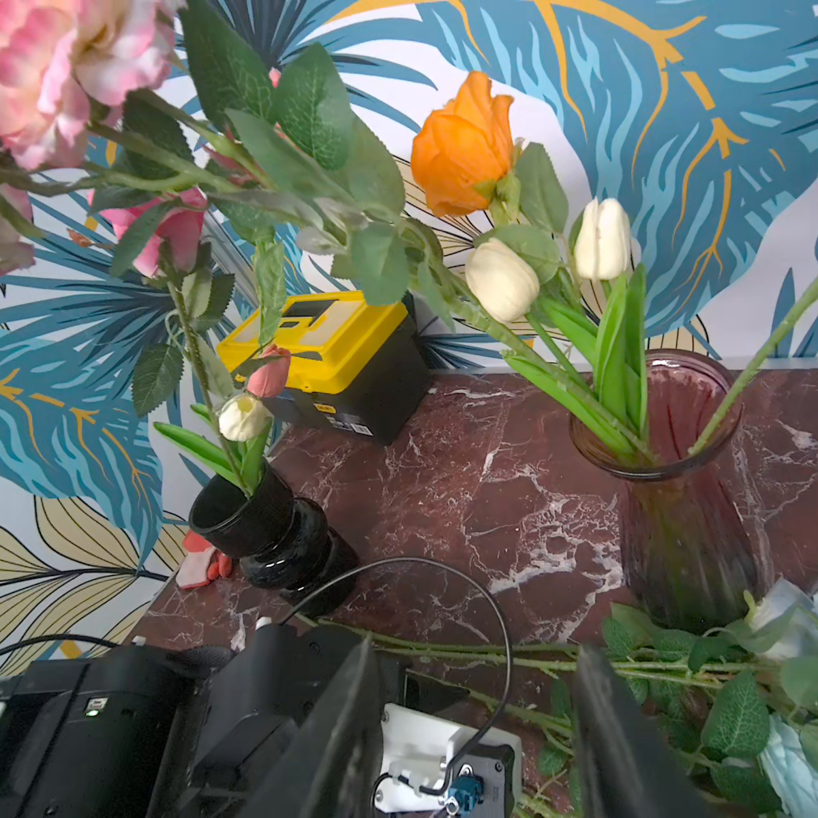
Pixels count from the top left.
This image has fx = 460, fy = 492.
Query: gripper pushed 20 centimetres where it points... still short of the pale rose at x=43, y=55?
(a) No
(b) Yes
Result: a
Query: Up or down, and how much, to bring the fingers in line with the pale rose at x=43, y=55 in the wrist camera picture?
(a) 11 centimetres up
(b) 11 centimetres down
Result: a
Query: What left-right and up-down translation of the end effector aligns it with the white bloom at x=498, y=274, leaving depth alone?
(a) 1 centimetre right; 3 centimetres up
(b) 1 centimetre right; 3 centimetres down
Result: a
Query: Forward distance along the approach axis, fingertips to the vase at x=684, y=543?
(a) 36 centimetres
(b) 18 centimetres
Result: b
Query: Estimate how far the pale rose at x=43, y=55 sits to the left or right of the gripper tips.
(a) 12 centimetres right
(b) 12 centimetres left
Result: b
Query: Say whether the arm needs to shift left or right to align with the vase at x=684, y=543.
(a) right
(b) left
Result: a
